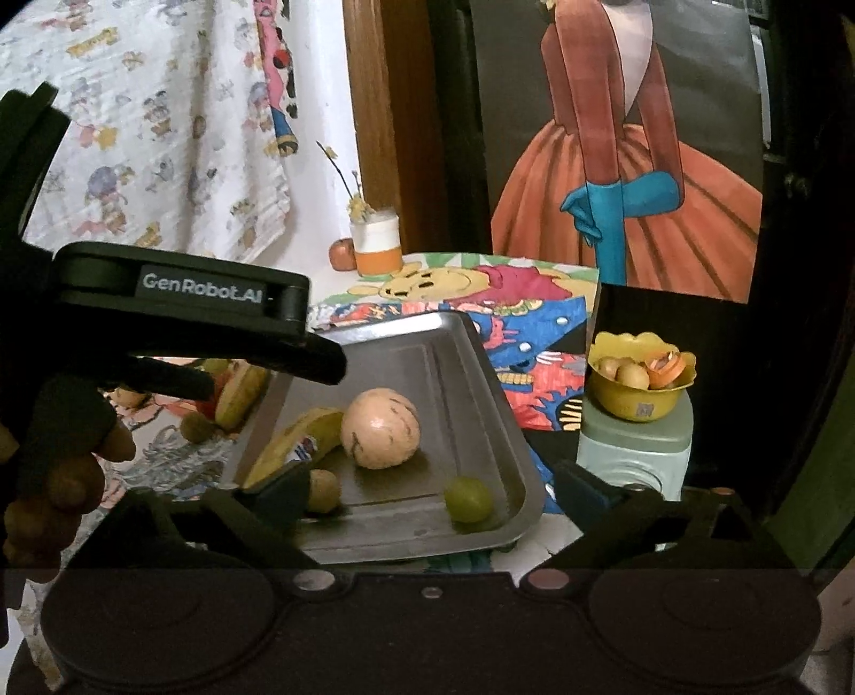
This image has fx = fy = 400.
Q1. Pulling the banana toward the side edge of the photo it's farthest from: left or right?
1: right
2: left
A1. 1

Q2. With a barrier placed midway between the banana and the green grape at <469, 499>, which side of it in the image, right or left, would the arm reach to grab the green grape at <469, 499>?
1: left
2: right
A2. 2

